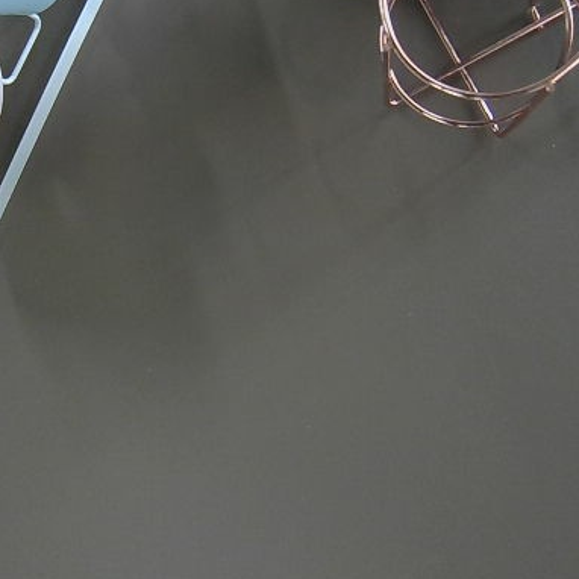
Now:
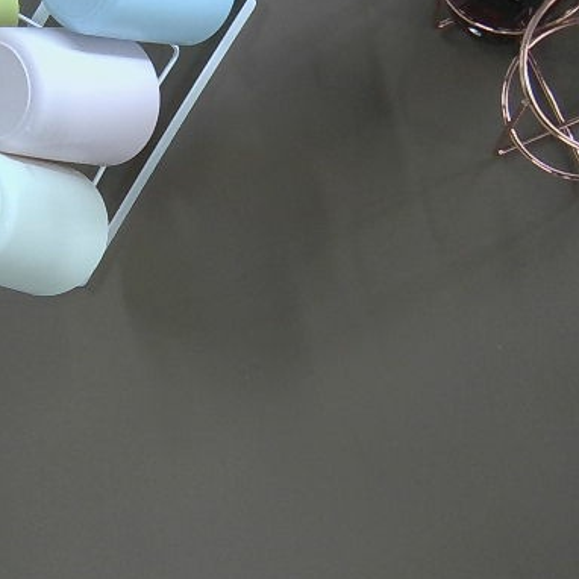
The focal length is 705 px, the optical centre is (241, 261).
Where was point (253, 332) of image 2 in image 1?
[152, 321]
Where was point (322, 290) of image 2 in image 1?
[219, 268]
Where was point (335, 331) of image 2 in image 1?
[237, 311]
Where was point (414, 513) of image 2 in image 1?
[336, 496]
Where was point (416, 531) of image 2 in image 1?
[339, 515]
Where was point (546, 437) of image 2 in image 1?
[466, 404]
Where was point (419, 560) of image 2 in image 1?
[344, 544]
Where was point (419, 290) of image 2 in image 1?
[321, 259]
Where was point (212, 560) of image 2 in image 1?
[132, 564]
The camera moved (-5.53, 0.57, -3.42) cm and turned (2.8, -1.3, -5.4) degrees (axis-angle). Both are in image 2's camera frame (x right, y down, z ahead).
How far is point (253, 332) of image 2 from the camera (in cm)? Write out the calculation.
Same point in image 1: (152, 321)
Lens distortion: small
Without the rotation = (152, 321) rotated by (-2.8, 1.3, 5.4) degrees = (161, 348)
Parallax in x = 161 - 253 = -92 px
Pixels from centre = 161 - 241 = -80 px
Depth = (focal length × move right - pixels from centre × move ahead) / parallax = (705 × (-5.53) - (-80) × (-3.42)) / (-92) = (-3898.65 - 273.6) / (-92) = -4172.25 / (-92) = 45.4 cm
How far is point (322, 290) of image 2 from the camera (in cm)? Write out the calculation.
Same point in image 1: (219, 268)
Lens distortion: small
Without the rotation = (219, 268) rotated by (-2.8, 1.3, 5.4) degrees = (233, 301)
Parallax in x = 233 - 322 = -89 px
Pixels from centre = 233 - 241 = -8 px
Depth = (focal length × move right - pixels from centre × move ahead) / parallax = (705 × (-5.53) - (-8) × (-3.42)) / (-89) = (-3898.65 - 27.36) / (-89) = -3926.01 / (-89) = 44.1 cm
